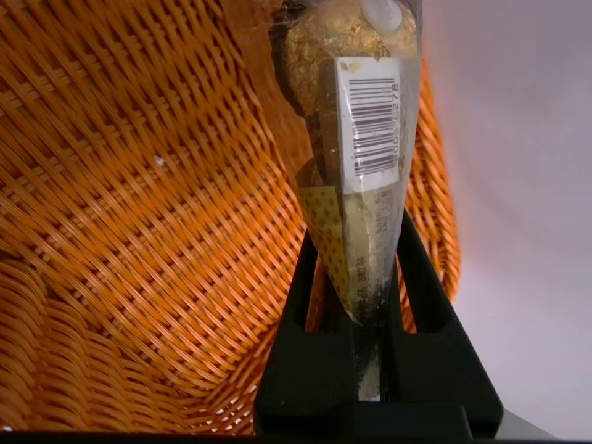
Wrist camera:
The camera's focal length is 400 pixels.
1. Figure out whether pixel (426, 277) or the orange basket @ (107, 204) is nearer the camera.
Pixel (426, 277).
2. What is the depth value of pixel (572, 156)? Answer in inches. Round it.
Approximately 7 inches.
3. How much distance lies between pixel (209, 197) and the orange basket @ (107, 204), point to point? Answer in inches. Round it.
Approximately 2 inches.
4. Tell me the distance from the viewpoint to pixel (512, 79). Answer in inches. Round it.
Approximately 6 inches.
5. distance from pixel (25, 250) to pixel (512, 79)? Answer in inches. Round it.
Approximately 8 inches.
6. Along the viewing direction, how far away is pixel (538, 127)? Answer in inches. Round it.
Approximately 7 inches.
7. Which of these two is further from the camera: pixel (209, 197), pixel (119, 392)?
Pixel (209, 197).
